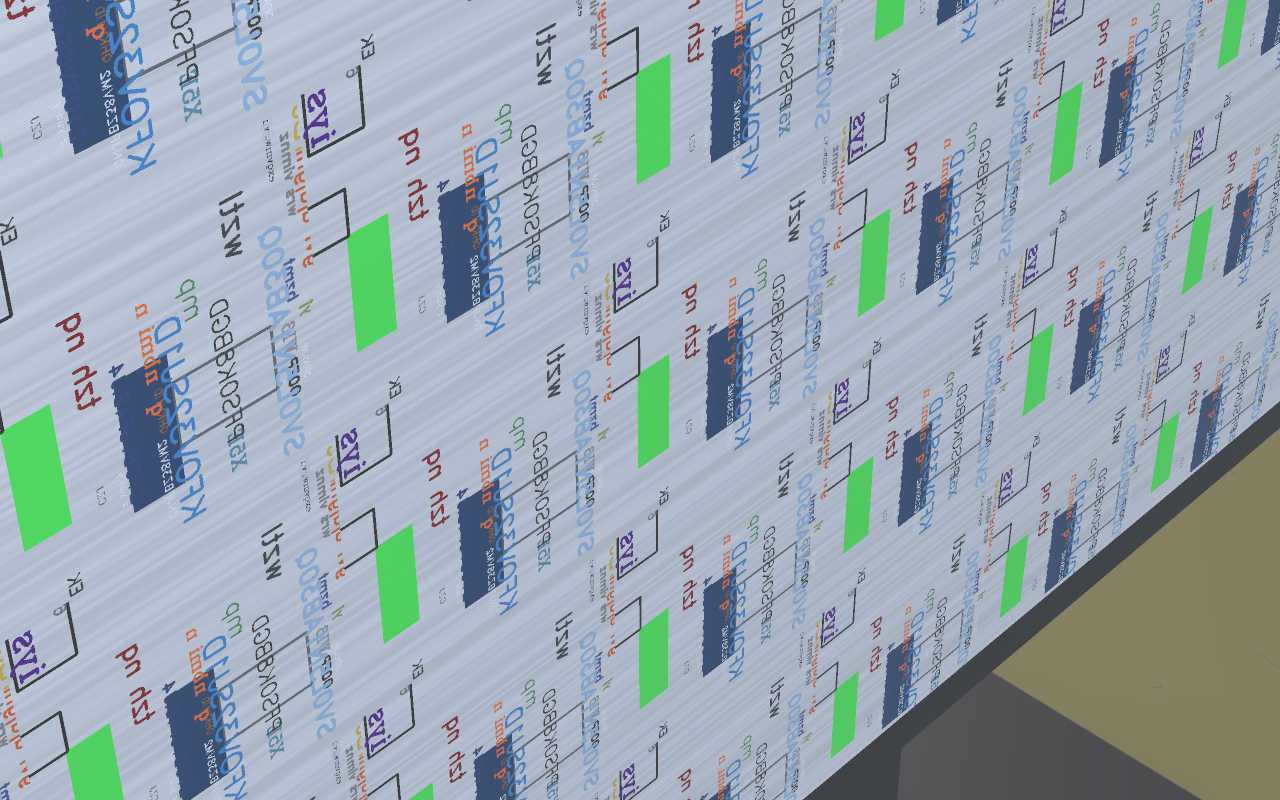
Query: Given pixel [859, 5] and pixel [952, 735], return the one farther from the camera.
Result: It would be pixel [952, 735].
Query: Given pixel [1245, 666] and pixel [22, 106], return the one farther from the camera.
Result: It would be pixel [1245, 666].
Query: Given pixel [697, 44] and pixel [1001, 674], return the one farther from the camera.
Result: It would be pixel [1001, 674].
